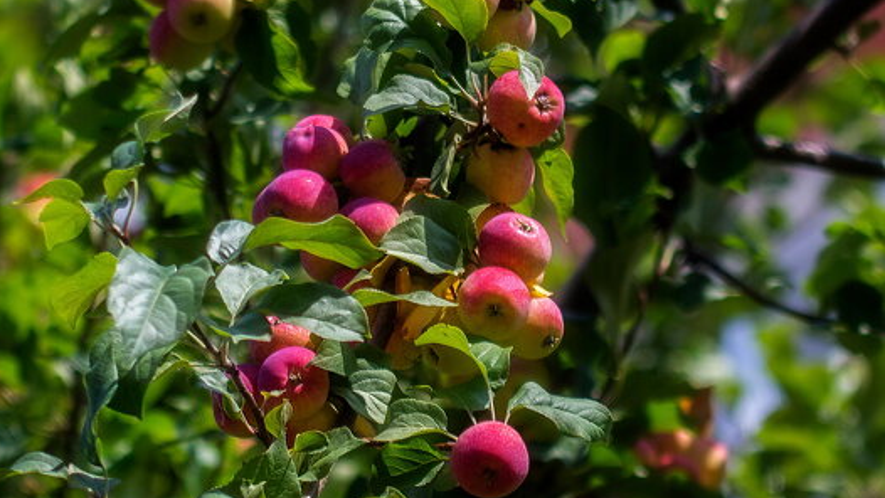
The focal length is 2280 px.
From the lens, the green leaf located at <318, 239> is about 105.4 cm away.
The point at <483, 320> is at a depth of 109.7 cm.
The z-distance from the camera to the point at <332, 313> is 105.4 cm.
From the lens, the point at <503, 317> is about 109.3 cm away.
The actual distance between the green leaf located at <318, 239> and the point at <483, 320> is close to 9.8 cm.
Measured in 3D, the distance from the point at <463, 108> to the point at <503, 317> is 11.8 cm.
